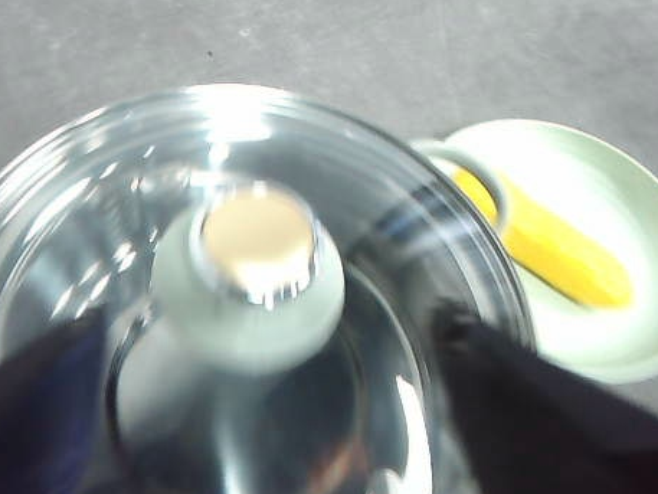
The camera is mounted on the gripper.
Input: From the camera's view, to catch the lid at <268, 252> before it topples sideways into the corn at <540, 239>, put the support on its right or left side?
Output: right
Input: An arrow in the image starts at the lid at <268, 252> and ends at the corn at <540, 239>. Ignoring vertical movement, which way does it point, left or right?
Output: right
